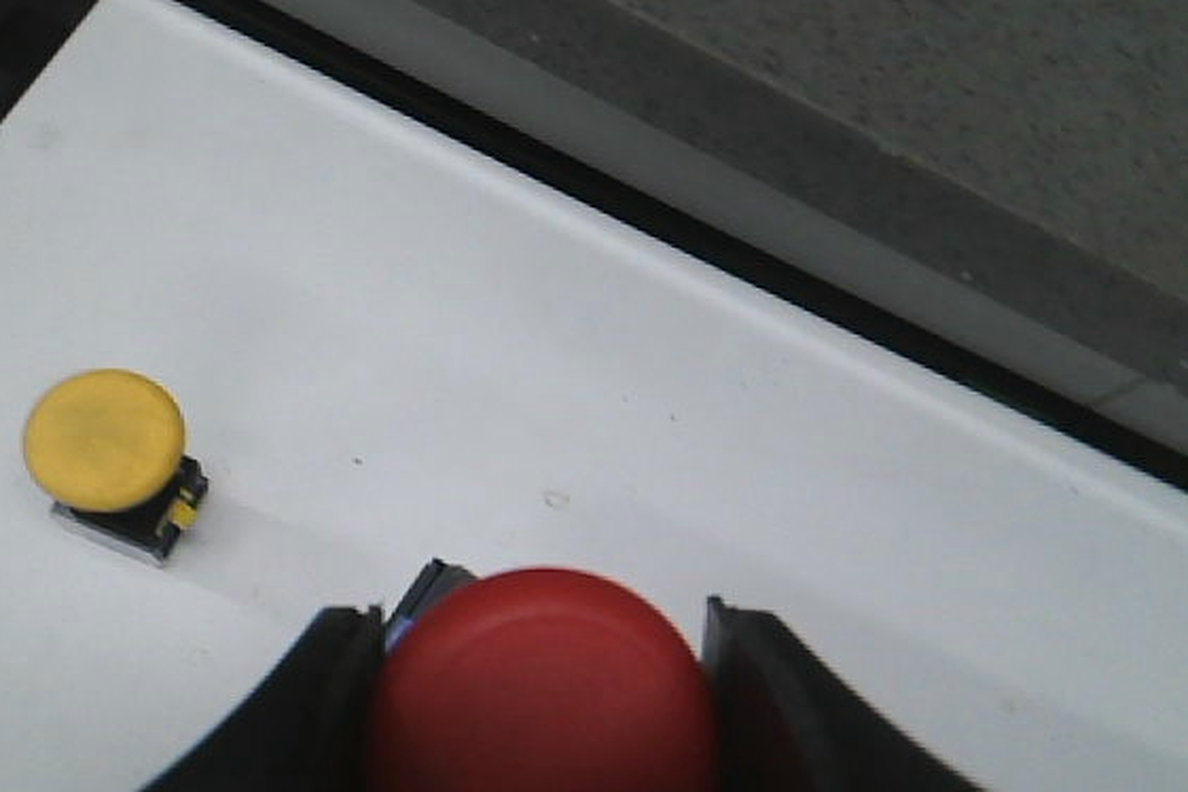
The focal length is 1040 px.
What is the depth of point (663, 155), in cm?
37.2
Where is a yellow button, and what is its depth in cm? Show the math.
Pixel: (104, 435)
Edges: (103, 369), (103, 511)
Size in the image = 511 - 369 = 142 px
Physical size ≈ 3.7 cm
Depth = focal length * physical size / size in the image = 1040 * 3.7 / 142 = 27.1 cm
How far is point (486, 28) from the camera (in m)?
0.346
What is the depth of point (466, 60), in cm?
37.0
